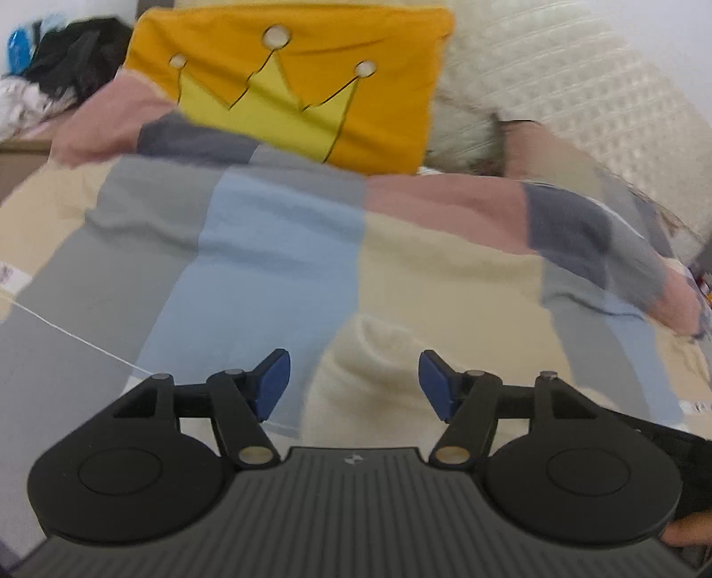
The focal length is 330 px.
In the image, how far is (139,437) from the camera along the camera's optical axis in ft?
0.188

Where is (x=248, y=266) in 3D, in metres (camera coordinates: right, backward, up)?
(-0.106, -0.312, 0.014)

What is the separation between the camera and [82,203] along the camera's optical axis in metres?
0.303

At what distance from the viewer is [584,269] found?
43.6cm

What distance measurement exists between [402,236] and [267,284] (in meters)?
0.162

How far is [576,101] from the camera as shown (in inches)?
22.82

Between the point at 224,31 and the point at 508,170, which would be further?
the point at 508,170

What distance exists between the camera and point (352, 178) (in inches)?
17.27

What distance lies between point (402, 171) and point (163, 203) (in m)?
0.380

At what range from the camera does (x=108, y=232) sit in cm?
29.0

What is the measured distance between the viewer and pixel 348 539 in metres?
0.041

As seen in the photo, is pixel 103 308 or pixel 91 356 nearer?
pixel 91 356

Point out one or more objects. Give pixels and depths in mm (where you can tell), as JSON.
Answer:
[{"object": "cream textured pillow", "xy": [556, 89], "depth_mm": 573}, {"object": "yellow crown", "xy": [285, 92], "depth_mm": 480}, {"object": "patchwork bed cover", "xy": [267, 231], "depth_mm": 334}, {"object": "cream fuzzy garment", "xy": [370, 378]}]

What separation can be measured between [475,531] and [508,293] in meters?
0.377

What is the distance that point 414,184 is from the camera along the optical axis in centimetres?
48.5

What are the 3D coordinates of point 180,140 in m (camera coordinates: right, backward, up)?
(-0.238, -0.376, 0.188)

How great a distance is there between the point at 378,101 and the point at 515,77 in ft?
1.135

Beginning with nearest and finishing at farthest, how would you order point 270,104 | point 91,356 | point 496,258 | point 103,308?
1. point 91,356
2. point 103,308
3. point 496,258
4. point 270,104
